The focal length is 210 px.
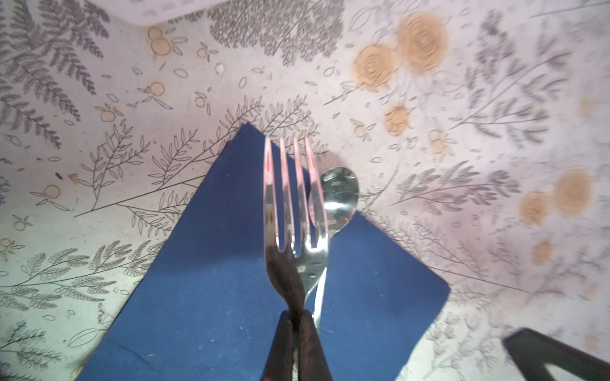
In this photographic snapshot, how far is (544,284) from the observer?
0.189 meters

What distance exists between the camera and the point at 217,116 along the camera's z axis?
142 millimetres

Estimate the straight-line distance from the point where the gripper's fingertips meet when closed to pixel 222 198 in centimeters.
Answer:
8.7

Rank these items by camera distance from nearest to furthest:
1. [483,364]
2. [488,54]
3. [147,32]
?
[147,32], [488,54], [483,364]

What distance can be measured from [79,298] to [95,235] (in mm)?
41

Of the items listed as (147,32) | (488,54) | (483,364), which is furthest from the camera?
(483,364)

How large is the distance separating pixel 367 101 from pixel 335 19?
5.5cm

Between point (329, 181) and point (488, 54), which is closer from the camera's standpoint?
point (329, 181)

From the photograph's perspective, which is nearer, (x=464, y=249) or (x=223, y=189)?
(x=223, y=189)

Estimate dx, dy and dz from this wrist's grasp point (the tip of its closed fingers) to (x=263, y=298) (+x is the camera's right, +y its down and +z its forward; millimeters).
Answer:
(-23, 15, 59)

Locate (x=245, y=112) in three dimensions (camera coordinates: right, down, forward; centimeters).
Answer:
(-3.4, -5.5, 14.4)

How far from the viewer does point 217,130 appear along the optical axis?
142mm

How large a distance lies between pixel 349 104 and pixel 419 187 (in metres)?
0.080

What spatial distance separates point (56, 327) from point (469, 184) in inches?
12.29

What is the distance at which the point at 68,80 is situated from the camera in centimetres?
12.9

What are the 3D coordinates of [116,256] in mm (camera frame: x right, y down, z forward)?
(-119, 35, 141)

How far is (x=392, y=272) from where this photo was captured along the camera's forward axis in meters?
0.166

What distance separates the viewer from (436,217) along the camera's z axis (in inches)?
6.67

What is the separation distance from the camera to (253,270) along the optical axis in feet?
0.494

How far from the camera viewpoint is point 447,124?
164 mm

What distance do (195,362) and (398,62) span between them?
0.248 meters

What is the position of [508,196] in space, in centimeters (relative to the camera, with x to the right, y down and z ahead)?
(17.6, -0.3, 17.6)

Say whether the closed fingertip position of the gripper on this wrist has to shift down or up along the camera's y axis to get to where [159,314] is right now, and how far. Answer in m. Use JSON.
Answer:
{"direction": "down", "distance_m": 0.021}

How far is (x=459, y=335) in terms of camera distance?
0.182 metres

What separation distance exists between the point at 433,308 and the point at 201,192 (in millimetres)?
198

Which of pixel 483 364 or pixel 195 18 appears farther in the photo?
pixel 483 364

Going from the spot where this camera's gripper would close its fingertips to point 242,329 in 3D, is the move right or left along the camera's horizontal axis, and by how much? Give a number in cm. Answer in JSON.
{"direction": "left", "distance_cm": 3.8}
